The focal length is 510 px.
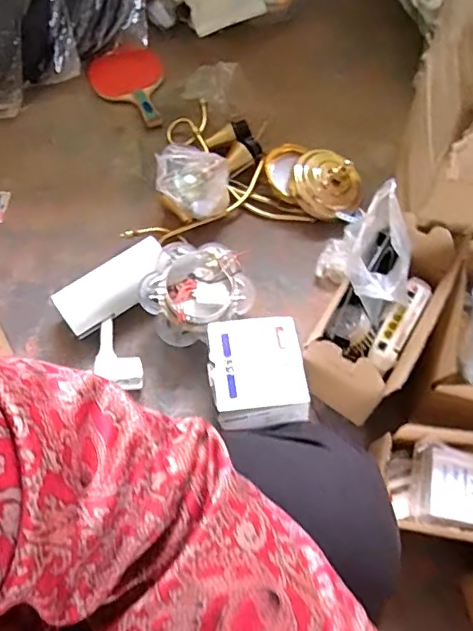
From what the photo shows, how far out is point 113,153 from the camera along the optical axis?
0.98 metres

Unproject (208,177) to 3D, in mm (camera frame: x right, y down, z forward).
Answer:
(-47, -226, 824)

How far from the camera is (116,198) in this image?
92.5cm

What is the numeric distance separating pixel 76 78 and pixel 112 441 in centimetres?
104.7

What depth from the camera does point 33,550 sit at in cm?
16.2

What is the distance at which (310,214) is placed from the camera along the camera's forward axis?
2.903 ft

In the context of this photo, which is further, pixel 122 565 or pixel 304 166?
pixel 304 166

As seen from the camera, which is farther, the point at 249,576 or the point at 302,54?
the point at 302,54

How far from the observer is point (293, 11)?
1.13 m

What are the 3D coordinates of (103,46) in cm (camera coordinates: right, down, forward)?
(-29.2, -59.4, 109.0)

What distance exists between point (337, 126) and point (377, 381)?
2.229ft

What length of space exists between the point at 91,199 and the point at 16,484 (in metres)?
0.85

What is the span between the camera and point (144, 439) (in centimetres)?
20.5

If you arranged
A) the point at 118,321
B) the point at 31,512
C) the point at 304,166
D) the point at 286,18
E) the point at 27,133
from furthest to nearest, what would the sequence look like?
1. the point at 286,18
2. the point at 27,133
3. the point at 304,166
4. the point at 118,321
5. the point at 31,512

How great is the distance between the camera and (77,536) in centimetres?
17.7

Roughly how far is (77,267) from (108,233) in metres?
0.08

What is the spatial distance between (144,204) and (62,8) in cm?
48.2

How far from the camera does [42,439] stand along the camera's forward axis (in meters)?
0.17

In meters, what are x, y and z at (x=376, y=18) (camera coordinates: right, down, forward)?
(0.321, -0.683, 1.156)

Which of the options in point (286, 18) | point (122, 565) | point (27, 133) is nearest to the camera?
point (122, 565)

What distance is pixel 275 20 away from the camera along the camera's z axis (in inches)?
43.45

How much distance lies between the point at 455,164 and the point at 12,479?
0.50m

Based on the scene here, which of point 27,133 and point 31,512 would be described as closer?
point 31,512
